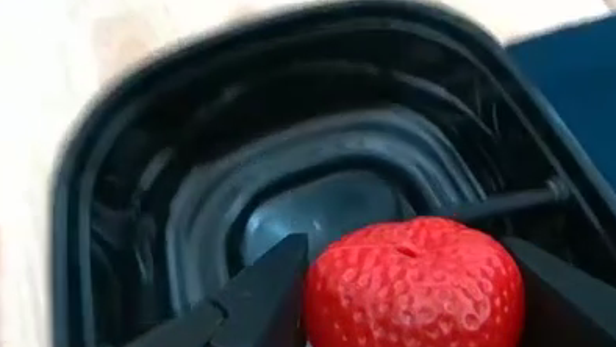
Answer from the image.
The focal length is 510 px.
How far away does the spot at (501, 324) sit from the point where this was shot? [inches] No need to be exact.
3 in
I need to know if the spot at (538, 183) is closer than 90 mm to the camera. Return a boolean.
false
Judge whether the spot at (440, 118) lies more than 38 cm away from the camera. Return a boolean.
false
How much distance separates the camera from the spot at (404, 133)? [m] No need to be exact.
0.19 m
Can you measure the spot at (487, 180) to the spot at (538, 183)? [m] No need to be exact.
0.02 m
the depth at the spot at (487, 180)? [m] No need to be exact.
0.17 m
